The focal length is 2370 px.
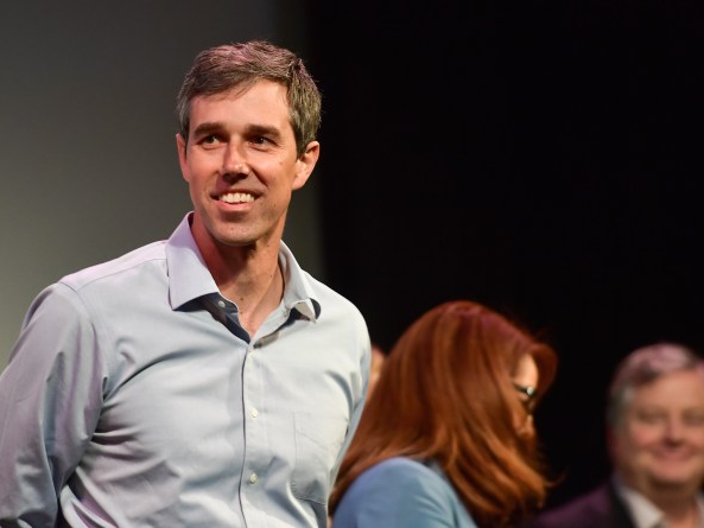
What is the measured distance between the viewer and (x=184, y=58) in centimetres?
737

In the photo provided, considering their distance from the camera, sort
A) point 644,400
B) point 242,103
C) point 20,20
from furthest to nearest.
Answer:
1. point 20,20
2. point 242,103
3. point 644,400

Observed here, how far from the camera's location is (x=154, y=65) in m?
7.26

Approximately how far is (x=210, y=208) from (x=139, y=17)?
2.90m

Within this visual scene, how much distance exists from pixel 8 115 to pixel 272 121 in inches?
94.7

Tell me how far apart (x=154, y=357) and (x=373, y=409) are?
1900 millimetres

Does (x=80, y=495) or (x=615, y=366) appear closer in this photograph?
(x=80, y=495)

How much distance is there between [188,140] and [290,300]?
374mm

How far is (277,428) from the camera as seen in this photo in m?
4.38

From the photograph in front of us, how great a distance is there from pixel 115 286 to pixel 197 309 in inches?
7.0

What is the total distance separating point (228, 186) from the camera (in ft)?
14.4

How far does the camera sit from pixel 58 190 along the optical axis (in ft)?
22.7

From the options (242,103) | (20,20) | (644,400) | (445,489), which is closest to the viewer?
(644,400)

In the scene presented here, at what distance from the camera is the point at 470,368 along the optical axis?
6054 millimetres

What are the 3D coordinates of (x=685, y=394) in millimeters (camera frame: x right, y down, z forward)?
(534, 209, 3801)

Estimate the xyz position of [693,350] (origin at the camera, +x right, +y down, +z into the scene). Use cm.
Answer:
(108, 27, 750)

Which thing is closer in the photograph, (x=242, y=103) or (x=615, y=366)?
(x=242, y=103)

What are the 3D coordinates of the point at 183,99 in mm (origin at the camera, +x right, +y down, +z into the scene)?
(-326, -320, 4587)

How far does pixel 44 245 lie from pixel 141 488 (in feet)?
9.26

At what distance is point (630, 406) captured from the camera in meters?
3.82

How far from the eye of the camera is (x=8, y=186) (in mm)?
6775

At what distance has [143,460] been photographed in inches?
163
